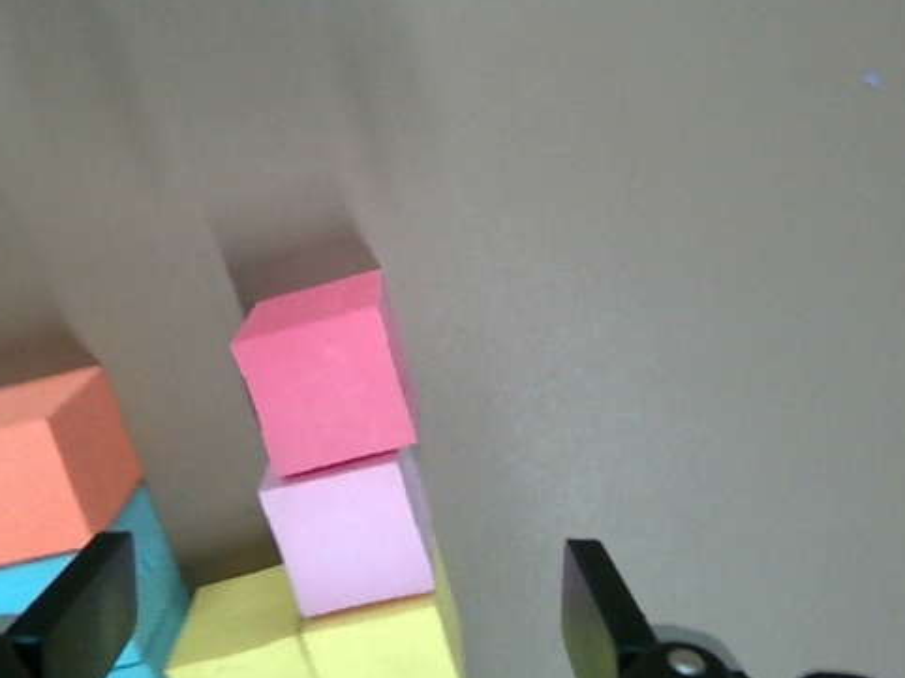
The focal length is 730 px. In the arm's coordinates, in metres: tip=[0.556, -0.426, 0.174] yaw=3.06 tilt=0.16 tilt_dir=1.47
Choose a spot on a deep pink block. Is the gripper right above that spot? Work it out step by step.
Deep pink block: pixel (322, 359)
Spot straight below the gripper: (370, 385)
Gap right in the image ≈ -0.019 m
Gap up in the image ≈ 0.010 m
Image right, in the arm's axes = (cos(yaw), sin(yaw)) = (cos(3.06), sin(3.06)) = (-0.997, 0.082)
Image up, in the arm's axes = (-sin(yaw), cos(yaw)) = (-0.082, -0.997)
Move = gap right × image right + gap up × image up = -0.019 × (-0.997, 0.082) + 0.010 × (-0.082, -0.997) = (0.018, -0.012) m
New position = tip + move = (0.556, -0.426) + (0.018, -0.012) = (0.574, -0.438) m
Length of the move = √(0.018² + (-0.012)²) = 0.022 m
Lined up (within 0.02 m)? 0.022 ≥ 0.02, so no
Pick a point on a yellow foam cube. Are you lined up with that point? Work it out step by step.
Yellow foam cube: pixel (237, 669)
Spot straight below the gripper: (370, 385)
Gap right in the image ≈ -0.062 m
Gap up in the image ≈ -0.133 m
Image right, in the arm's axes = (cos(yaw), sin(yaw)) = (cos(3.06), sin(3.06)) = (-0.997, 0.082)
Image up, in the arm's axes = (-sin(yaw), cos(yaw)) = (-0.082, -0.997)
Move = gap right × image right + gap up × image up = -0.062 × (-0.997, 0.082) + (-0.133) × (-0.082, -0.997) = (0.073, 0.128) m
New position = tip + move = (0.556, -0.426) + (0.073, 0.128) = (0.629, -0.298) m
Length of the move = √(0.073² + 0.128²) = 0.147 m
Lined up (within 0.02 m)? 0.147 ≥ 0.02, so no
